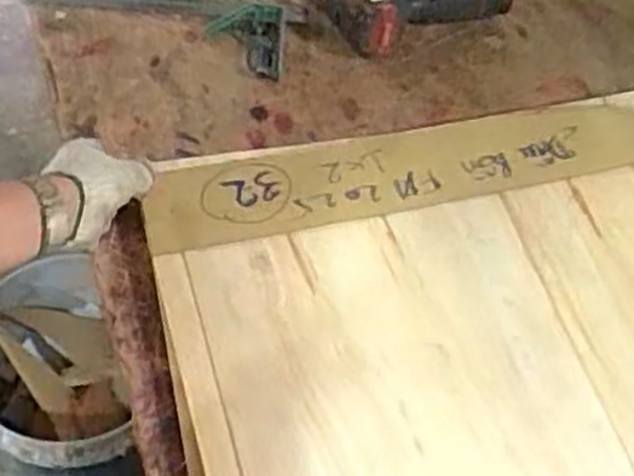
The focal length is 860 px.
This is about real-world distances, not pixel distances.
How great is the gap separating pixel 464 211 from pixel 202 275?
23.4 cm

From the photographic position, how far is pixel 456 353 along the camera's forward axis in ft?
2.240

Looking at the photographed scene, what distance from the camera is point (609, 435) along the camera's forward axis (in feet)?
2.165

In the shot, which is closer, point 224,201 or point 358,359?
point 358,359

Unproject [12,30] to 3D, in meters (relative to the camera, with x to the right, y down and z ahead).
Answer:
(-0.624, -0.424, 1.745)

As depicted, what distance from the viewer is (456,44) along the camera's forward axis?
87.1 centimetres

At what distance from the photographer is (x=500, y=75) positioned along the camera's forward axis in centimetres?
87.1

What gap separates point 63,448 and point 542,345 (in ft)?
2.126

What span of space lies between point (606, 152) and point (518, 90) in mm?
124

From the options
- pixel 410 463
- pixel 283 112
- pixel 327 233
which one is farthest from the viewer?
pixel 283 112

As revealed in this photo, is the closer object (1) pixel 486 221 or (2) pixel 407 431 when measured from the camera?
(2) pixel 407 431

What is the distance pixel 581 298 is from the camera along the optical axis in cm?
72.1

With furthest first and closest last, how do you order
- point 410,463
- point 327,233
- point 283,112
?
point 283,112 > point 327,233 > point 410,463

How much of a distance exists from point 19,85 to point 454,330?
127.2cm

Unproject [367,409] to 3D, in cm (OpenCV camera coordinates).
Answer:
(3.8, 13.0, 65.6)

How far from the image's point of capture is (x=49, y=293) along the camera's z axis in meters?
1.238

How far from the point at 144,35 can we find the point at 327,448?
0.461 m

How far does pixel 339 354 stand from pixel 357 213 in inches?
5.25

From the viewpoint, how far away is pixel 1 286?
114.8cm

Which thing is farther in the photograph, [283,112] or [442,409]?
[283,112]

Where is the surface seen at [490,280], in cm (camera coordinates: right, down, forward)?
(14.2, 3.5, 71.5)

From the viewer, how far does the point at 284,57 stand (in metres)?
0.846

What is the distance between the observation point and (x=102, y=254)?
0.722 meters
